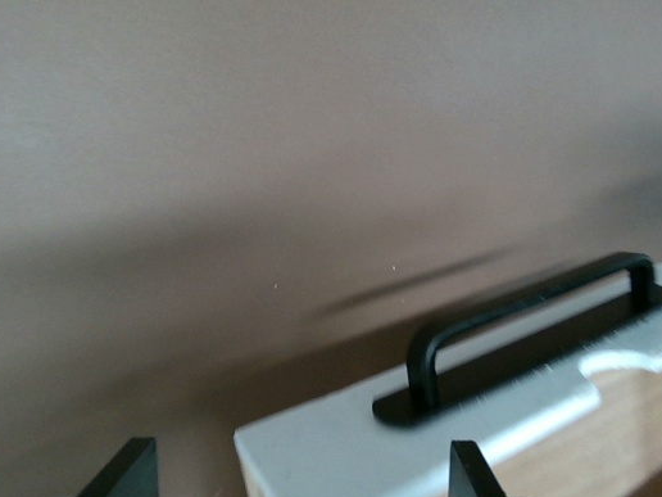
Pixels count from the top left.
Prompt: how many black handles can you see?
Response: just one

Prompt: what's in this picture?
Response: a white and light wood box-like object with a black handle on it sits against a plain brownish surface, with two dark gripper fingertips at the bottom edge.

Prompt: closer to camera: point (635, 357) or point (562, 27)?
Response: point (635, 357)

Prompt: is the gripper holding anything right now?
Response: no, the gripper's fingers are apart with nothing held between them.

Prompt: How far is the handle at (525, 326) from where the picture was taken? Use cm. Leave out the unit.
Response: 27.8

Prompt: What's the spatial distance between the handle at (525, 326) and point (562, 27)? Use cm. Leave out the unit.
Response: 29.7

